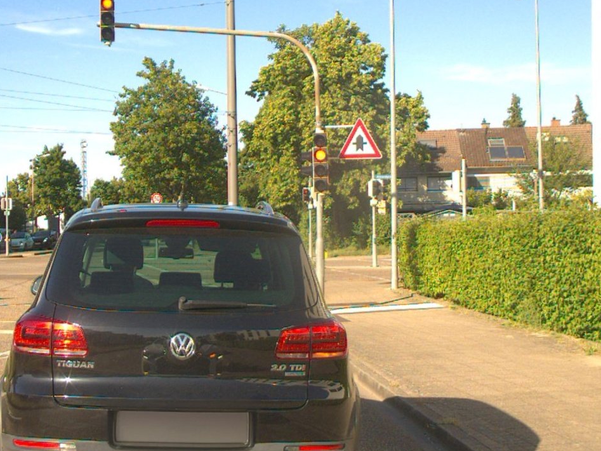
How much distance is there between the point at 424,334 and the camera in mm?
14376

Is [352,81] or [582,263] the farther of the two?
[352,81]

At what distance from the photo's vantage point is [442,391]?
947 centimetres

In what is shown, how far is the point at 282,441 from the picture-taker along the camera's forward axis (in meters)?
4.58

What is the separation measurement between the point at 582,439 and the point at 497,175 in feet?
223

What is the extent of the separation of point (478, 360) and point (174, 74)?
59418mm

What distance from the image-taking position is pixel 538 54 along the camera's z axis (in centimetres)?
3249

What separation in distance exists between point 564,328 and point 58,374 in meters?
10.8

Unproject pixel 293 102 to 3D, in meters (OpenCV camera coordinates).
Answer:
(-0.36, -5.67, 49.76)

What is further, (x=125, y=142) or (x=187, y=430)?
(x=125, y=142)

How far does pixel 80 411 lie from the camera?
181 inches

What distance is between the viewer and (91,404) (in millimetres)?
4537

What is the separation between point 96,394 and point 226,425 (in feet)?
2.00

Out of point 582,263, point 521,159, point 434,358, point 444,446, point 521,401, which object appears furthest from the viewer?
point 521,159

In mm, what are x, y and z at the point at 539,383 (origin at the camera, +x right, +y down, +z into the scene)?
(2199, 1395, 9740)

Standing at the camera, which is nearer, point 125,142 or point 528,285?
point 528,285

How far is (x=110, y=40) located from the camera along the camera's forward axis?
19049 millimetres

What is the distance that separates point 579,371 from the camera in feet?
34.9

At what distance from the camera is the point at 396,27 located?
24.0 meters

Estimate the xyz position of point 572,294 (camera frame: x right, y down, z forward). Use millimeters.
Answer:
(3520, 854, 13756)

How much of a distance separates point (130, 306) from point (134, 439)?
0.57 metres

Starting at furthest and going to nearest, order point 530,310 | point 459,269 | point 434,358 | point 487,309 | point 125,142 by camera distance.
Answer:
point 125,142 → point 459,269 → point 487,309 → point 530,310 → point 434,358

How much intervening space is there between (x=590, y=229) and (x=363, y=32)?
4028 centimetres
